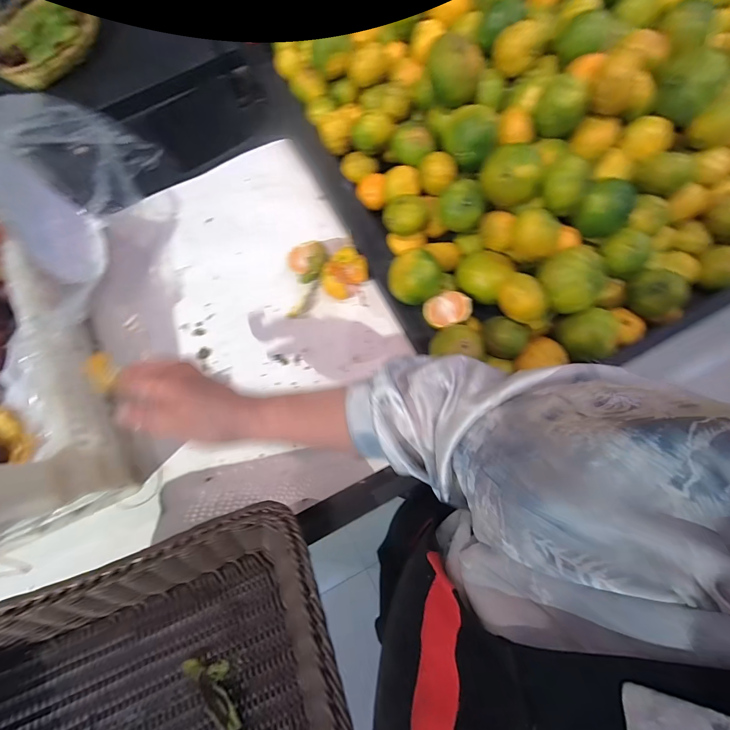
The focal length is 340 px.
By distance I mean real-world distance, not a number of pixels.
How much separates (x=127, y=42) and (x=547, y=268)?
3.335 feet

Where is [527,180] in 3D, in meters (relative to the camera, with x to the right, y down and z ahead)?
(0.195, -0.222, 0.411)

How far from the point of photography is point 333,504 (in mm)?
459

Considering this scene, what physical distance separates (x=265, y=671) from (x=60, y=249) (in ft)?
2.024

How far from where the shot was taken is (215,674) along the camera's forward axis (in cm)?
34.3

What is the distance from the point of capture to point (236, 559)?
0.384 metres

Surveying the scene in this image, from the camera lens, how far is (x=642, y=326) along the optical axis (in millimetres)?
463

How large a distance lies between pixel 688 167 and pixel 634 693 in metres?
0.625

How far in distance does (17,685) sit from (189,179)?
0.716 metres

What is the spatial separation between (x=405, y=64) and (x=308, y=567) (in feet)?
2.434

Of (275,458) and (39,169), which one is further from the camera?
(39,169)

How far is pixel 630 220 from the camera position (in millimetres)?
464

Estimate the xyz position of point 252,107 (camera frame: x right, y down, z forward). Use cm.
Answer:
(-22.0, -50.3, 66.6)

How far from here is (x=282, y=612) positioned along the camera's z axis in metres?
0.373

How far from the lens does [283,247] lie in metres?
0.575

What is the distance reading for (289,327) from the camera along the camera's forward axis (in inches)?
20.84

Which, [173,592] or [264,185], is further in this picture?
[264,185]

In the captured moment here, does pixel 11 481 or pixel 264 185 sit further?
pixel 264 185

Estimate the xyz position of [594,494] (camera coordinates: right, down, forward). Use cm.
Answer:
(8.7, 4.9, 12.9)

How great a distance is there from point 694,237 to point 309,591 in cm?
70.1

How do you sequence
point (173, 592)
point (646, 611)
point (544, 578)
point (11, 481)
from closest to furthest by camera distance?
point (646, 611)
point (544, 578)
point (11, 481)
point (173, 592)

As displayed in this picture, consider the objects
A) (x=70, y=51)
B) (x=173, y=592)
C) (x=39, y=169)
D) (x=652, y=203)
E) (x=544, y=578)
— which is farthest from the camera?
(x=70, y=51)

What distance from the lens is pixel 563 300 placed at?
0.420 m
